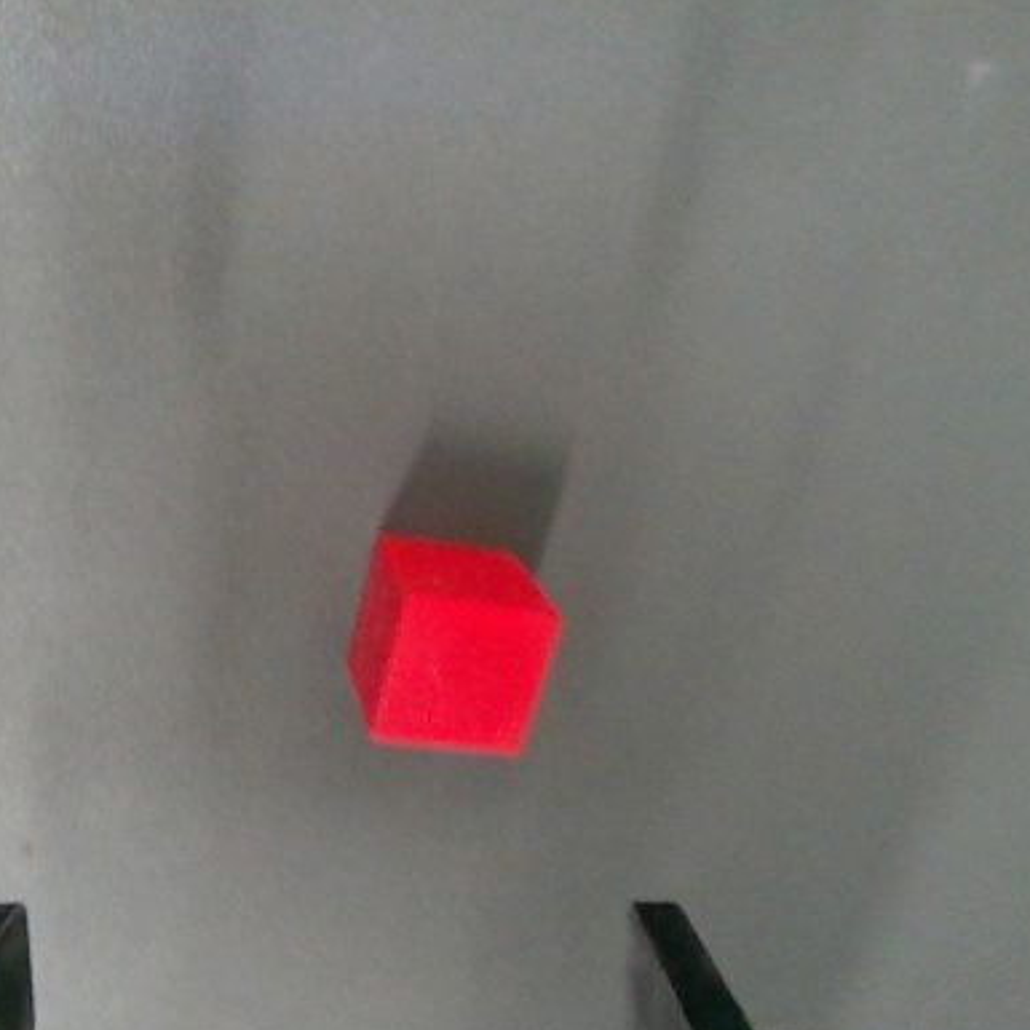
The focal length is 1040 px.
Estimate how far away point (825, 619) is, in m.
0.277
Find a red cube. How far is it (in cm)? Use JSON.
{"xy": [456, 638], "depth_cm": 21.7}
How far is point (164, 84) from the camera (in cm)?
19.6
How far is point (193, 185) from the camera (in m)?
0.205
